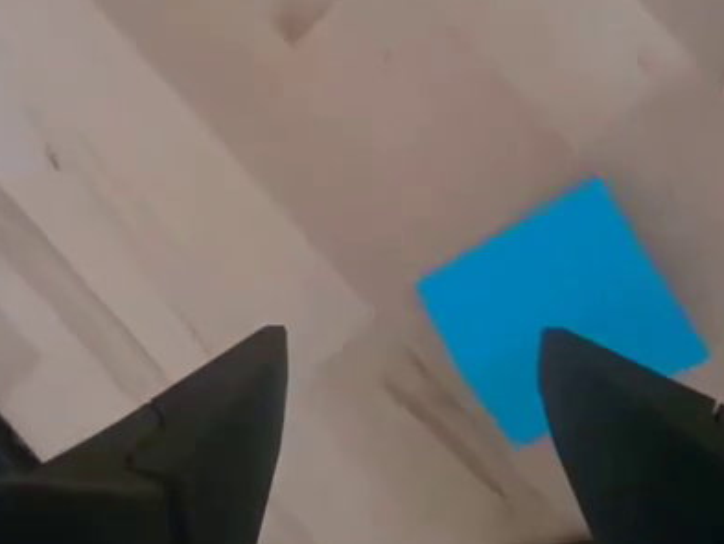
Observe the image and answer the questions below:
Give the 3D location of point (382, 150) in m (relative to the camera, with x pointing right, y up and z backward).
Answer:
(0.007, 0.045, -0.219)

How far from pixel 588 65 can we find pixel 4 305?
271 millimetres

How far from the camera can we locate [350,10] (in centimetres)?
21.0

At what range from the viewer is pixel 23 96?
255 mm

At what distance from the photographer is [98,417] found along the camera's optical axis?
0.28m

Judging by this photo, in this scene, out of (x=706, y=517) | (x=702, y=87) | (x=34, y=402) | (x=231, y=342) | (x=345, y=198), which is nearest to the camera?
(x=706, y=517)

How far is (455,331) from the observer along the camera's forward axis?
219 mm

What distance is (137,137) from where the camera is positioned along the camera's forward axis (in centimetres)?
24.5

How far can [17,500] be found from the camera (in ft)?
0.12

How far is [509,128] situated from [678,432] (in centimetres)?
15.4

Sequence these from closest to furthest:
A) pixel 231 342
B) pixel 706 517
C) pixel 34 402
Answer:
pixel 706 517 → pixel 231 342 → pixel 34 402

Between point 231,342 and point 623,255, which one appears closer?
point 623,255

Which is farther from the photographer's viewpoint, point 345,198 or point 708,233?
point 345,198

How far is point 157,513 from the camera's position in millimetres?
51

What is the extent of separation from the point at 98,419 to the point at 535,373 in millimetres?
200

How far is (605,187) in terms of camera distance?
19.4 centimetres

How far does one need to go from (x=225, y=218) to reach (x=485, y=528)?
163 millimetres

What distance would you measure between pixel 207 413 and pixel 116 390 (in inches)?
9.12

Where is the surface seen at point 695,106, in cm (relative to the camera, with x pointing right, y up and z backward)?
(10.7, 5.3, -18.9)

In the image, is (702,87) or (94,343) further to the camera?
(94,343)

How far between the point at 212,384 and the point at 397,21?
0.17 m

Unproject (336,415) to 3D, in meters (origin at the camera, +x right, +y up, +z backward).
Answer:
(-0.011, -0.059, -0.250)

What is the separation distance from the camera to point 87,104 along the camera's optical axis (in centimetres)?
24.7
